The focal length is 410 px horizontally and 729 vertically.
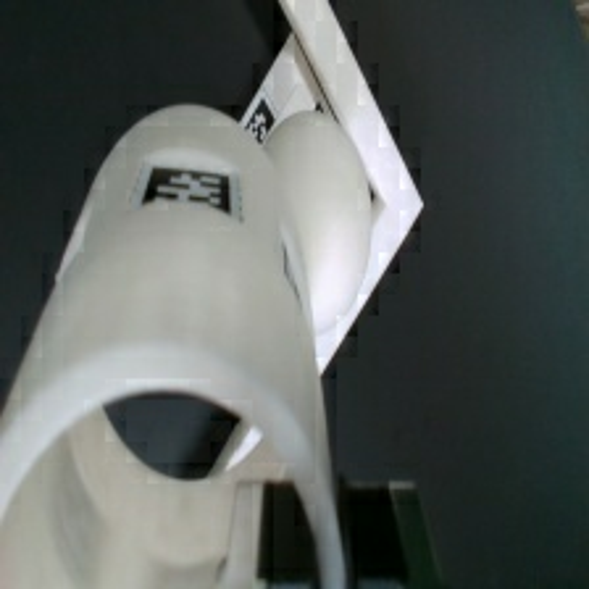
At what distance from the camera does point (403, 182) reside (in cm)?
30.1

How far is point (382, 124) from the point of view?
29.3cm

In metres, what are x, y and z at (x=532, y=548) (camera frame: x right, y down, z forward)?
(0.219, 0.136, 0.390)

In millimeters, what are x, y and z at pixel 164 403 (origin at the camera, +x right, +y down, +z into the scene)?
(-107, 51, 332)

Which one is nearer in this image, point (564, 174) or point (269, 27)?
point (269, 27)

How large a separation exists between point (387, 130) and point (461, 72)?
76 millimetres

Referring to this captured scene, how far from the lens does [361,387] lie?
1.144 ft

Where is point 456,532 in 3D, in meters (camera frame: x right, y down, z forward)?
(0.143, 0.124, 0.378)

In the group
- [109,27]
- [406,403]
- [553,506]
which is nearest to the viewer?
[109,27]

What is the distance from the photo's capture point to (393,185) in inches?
11.82

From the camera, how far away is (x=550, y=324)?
35.9cm

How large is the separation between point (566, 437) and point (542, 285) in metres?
0.088

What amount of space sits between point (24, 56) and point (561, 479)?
480 mm

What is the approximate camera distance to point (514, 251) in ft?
1.138

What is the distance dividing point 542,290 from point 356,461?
178 millimetres

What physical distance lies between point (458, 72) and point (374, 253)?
0.106m

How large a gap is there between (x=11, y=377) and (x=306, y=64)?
258 millimetres

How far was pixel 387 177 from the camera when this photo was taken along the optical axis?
0.982 ft

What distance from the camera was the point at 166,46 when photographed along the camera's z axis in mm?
297

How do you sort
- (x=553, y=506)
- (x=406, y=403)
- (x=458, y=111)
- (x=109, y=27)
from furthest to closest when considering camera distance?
(x=553, y=506), (x=406, y=403), (x=458, y=111), (x=109, y=27)

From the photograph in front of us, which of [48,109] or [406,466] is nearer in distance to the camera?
[48,109]

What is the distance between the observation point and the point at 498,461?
37.2 cm

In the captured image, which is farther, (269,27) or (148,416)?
(148,416)
